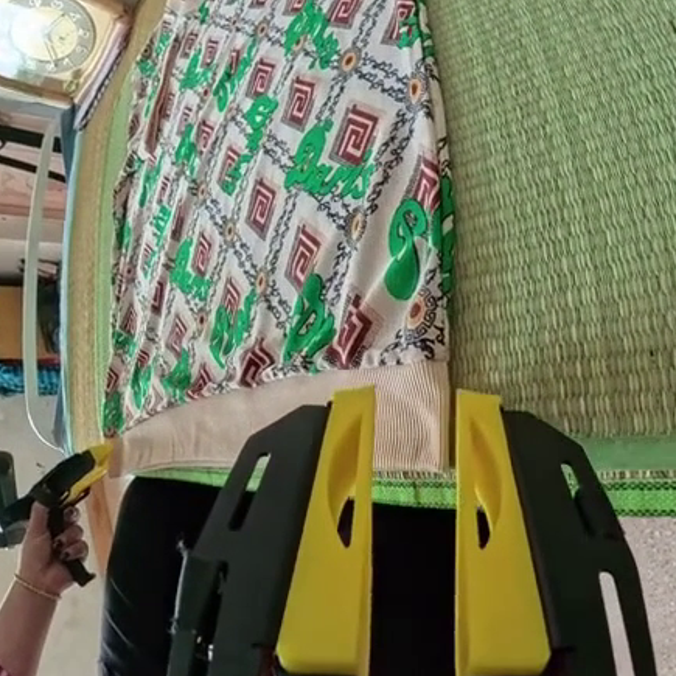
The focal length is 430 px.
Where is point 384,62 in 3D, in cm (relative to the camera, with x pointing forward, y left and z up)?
(21.7, -2.0, 15.2)

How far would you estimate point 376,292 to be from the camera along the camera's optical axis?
20.1 cm

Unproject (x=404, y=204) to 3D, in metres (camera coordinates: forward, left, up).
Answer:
(0.197, -0.029, 0.062)

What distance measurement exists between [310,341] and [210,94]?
0.301m

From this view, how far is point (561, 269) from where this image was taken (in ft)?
0.500

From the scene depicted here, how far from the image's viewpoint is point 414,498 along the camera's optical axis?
0.186 metres

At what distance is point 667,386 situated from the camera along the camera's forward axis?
11.8cm

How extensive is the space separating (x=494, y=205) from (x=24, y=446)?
267.2 centimetres

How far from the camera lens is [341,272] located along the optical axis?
0.720 feet

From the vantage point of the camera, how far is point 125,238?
523 millimetres

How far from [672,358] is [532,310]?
57 millimetres

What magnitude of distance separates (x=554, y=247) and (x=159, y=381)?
0.356 meters

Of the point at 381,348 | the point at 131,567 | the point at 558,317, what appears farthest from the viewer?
the point at 131,567

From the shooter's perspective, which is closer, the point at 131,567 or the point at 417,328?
the point at 417,328

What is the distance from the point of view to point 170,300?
1.281 feet

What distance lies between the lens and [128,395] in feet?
1.514

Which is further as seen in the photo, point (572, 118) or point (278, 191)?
point (278, 191)

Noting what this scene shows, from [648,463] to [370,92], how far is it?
0.222 meters

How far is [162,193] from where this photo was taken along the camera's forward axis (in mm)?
440

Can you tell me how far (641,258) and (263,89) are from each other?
28.8 centimetres

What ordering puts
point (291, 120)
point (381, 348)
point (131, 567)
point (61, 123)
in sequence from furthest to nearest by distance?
point (61, 123) > point (131, 567) > point (291, 120) > point (381, 348)

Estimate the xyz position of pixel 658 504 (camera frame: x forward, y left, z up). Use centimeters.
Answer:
(11.3, -10.8, -5.3)

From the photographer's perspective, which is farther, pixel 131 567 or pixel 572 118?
pixel 131 567
